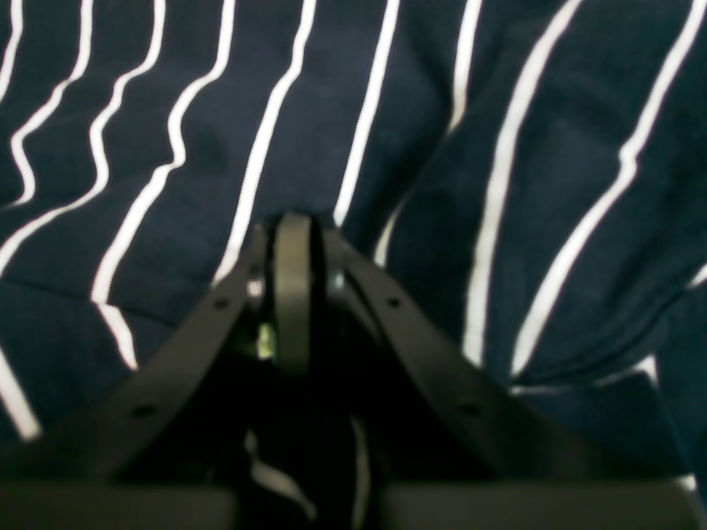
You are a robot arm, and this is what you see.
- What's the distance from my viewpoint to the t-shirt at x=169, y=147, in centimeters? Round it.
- The t-shirt at x=169, y=147 sits about 12 centimeters away.
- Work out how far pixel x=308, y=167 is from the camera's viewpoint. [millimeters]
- It's roughly 117 millimeters from the lens.
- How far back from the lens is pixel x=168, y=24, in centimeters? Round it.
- Somewhere near 13 centimeters.
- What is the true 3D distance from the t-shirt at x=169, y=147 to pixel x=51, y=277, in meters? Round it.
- Around 0.05 meters, point to point.
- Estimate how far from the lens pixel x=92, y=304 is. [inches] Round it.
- 4 inches, roughly.
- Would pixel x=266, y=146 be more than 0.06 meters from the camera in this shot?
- yes
